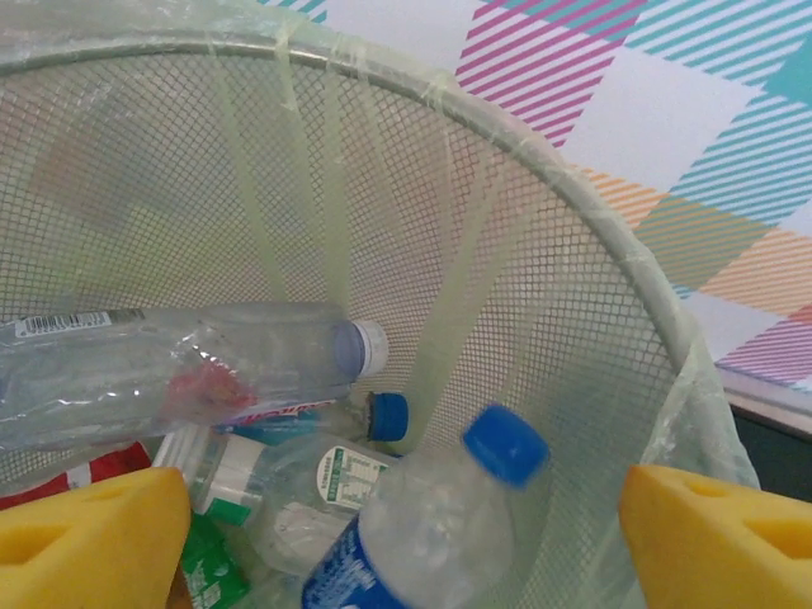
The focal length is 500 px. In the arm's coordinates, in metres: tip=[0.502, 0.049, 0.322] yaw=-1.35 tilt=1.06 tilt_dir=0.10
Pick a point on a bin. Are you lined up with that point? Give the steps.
Bin: pixel (207, 151)
Spot straight below the gripper: (349, 556)
Error right in the picture ≈ -0.070 m
Error up in the picture ≈ 0.145 m
Picture right, in the arm's axes = (cos(yaw), sin(yaw)) = (cos(-1.35), sin(-1.35)) = (0.219, -0.976)
Picture up, in the arm's axes = (-sin(yaw), cos(yaw)) = (0.976, 0.219)
Move = error right × picture right + error up × picture up = -0.070 × (0.219, -0.976) + 0.145 × (0.976, 0.219) = (0.126, 0.100) m
Target = tip + move = (0.502, 0.049) + (0.126, 0.100) = (0.628, 0.149) m
Length of the move = √(0.126² + 0.100²) = 0.161 m
Lined up (within 0.02 m)? 0.161 ≥ 0.02, so no
